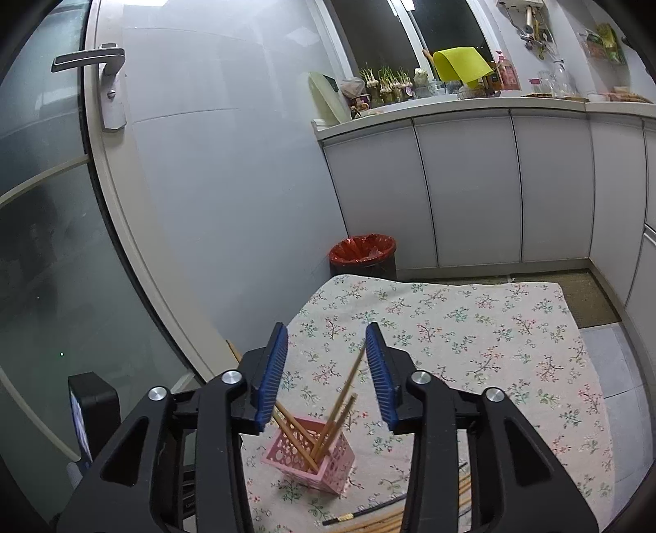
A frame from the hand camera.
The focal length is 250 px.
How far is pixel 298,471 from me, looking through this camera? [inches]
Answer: The camera is 7.7 in from pixel 298,471.
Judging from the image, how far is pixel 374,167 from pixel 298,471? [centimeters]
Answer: Straight line: 99.9 cm.
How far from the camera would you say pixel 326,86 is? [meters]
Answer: The camera is 0.997 m from pixel 326,86.
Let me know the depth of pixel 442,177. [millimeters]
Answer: 858 mm from the camera.
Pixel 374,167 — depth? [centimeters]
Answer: Its depth is about 95.3 cm.
